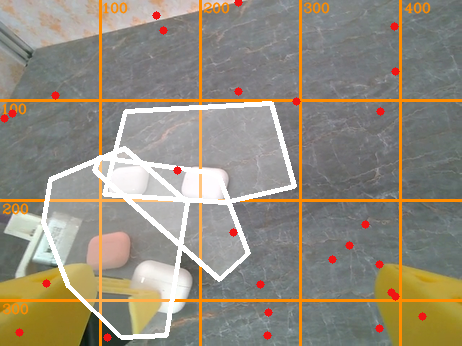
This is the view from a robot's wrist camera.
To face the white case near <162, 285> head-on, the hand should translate 6.9 cm to the left and 14.4 cm down.
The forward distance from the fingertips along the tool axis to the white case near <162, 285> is 12.6 cm.
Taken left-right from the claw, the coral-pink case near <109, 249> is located 15.8 cm to the left.
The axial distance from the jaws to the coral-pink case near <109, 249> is 20.6 cm.
